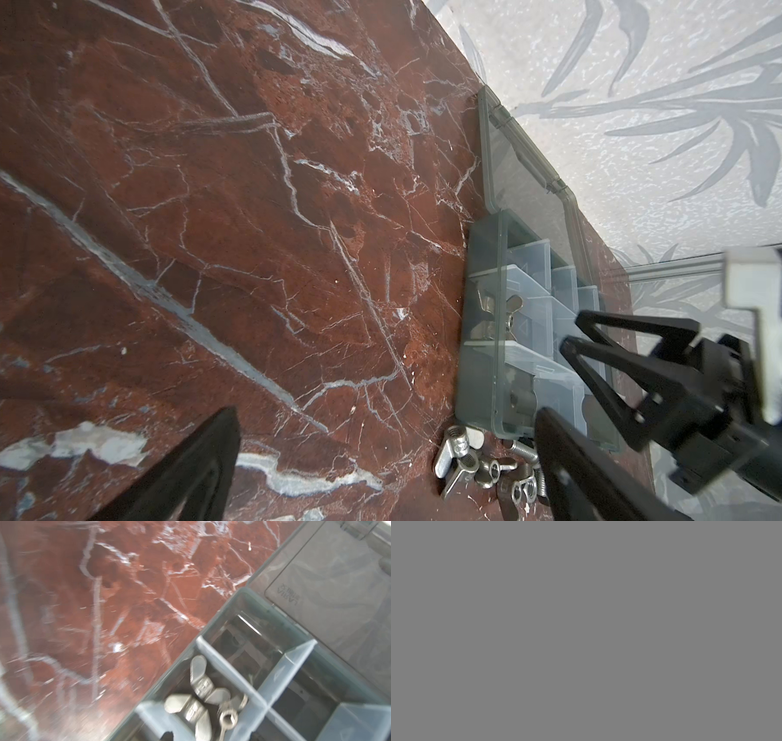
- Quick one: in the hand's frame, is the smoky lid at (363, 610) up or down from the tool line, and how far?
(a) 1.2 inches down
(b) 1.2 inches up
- b
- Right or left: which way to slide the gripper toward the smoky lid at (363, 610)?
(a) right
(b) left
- a
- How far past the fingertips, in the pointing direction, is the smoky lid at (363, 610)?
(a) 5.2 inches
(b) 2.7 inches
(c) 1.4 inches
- a
